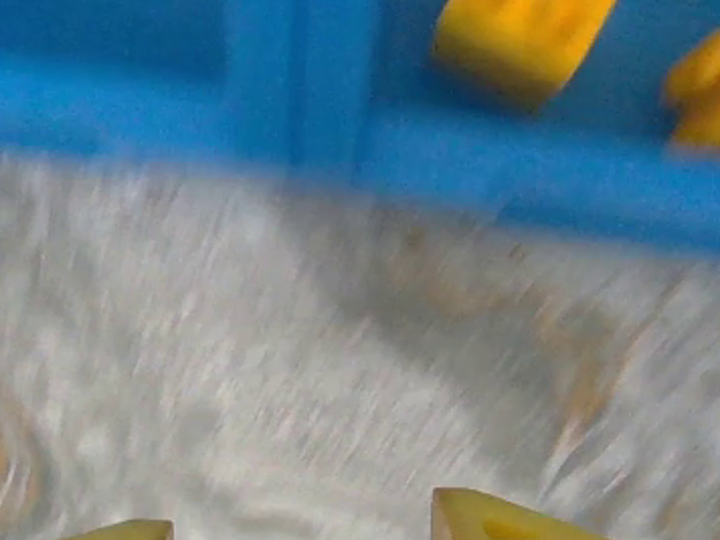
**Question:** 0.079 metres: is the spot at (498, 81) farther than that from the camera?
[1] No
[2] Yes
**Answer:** [2] Yes

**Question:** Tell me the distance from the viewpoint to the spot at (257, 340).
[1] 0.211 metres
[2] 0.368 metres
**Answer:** [1] 0.211 metres

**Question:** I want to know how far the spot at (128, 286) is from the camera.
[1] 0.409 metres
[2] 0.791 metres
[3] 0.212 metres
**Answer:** [3] 0.212 metres

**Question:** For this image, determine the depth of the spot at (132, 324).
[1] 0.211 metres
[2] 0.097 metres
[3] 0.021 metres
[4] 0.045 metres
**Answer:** [1] 0.211 metres

